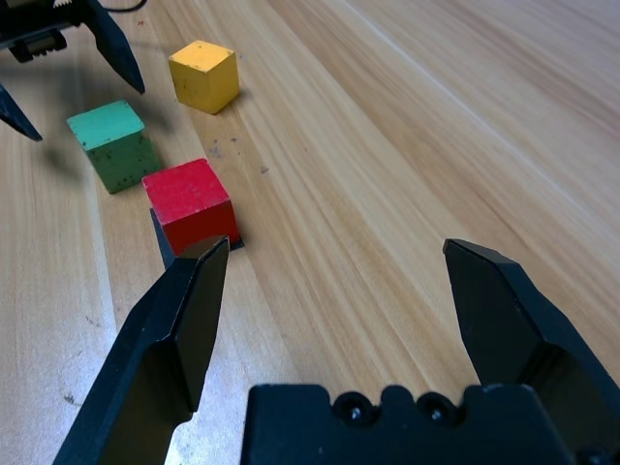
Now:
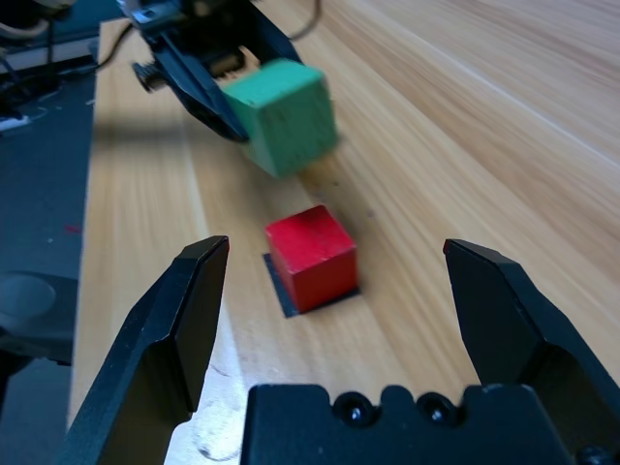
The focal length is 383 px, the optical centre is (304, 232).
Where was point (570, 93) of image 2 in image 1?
[467, 62]
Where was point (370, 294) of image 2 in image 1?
[252, 247]
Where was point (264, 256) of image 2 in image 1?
[151, 210]
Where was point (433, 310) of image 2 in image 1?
[309, 262]
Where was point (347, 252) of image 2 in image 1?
[222, 204]
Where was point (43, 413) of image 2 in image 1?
out of view
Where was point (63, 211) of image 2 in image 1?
out of view
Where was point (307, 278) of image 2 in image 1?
[182, 229]
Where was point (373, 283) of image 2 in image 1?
[257, 237]
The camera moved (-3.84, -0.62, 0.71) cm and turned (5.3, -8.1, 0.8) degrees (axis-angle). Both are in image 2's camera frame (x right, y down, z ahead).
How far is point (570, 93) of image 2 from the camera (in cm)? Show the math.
Match in image 1: (467, 62)
Lens distortion: small
Without the rotation = (467, 62) rotated by (-5.3, 8.1, -0.8) degrees = (525, 90)
Shift in x = 525 - 570 = -45 px
Pixels from centre = 525 - 304 = 221 px
Depth = (focal length · move right - pixels from centre · move ahead) / shift = (383 · (-3.84) - 221 · 0.71) / (-45) = (-1470.72 - 156.91) / (-45) = -1627.63 / (-45) = 36.2 cm
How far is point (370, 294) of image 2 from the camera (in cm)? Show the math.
Match in image 1: (252, 247)
Lens distortion: small
Without the rotation = (252, 247) rotated by (-5.3, 8.1, -0.8) degrees = (307, 283)
Shift in x = 307 - 370 = -63 px
Pixels from centre = 307 - 304 = 3 px
Depth = (focal length · move right - pixels from centre · move ahead) / shift = (383 · (-3.84) - 3 · 0.71) / (-63) = (-1470.72 - 2.13) / (-63) = -1472.85 / (-63) = 23.4 cm
